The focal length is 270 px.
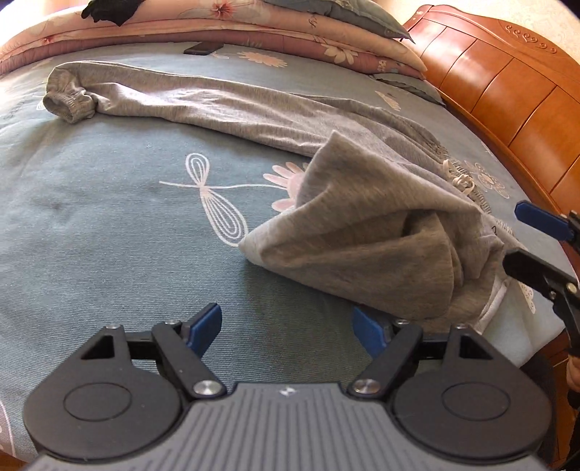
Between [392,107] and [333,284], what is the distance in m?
0.69

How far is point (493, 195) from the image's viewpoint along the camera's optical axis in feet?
1.70

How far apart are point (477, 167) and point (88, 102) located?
90.5 cm

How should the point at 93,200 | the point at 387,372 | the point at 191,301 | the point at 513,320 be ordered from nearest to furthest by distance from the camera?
1. the point at 387,372
2. the point at 191,301
3. the point at 93,200
4. the point at 513,320

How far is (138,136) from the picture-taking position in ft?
0.96

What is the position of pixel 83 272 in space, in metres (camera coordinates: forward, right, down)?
(0.177, -0.169, 0.023)

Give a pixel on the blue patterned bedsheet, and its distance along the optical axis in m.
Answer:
(109,225), 0.209 m

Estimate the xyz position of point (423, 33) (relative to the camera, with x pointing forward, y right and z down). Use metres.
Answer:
(1.086, 0.814, -1.265)

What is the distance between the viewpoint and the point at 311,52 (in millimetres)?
821

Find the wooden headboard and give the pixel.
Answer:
[508, 91]

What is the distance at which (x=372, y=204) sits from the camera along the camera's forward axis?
14.0 cm

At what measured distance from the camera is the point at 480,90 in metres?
0.82

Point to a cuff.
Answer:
(69,103)

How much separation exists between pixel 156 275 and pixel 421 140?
20.94 inches

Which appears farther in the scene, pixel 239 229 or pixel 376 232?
pixel 239 229

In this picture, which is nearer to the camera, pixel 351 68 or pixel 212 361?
pixel 212 361

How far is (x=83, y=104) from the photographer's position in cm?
27.7

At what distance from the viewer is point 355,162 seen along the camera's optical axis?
133 mm

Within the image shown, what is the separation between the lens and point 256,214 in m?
0.27

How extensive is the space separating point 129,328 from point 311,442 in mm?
173
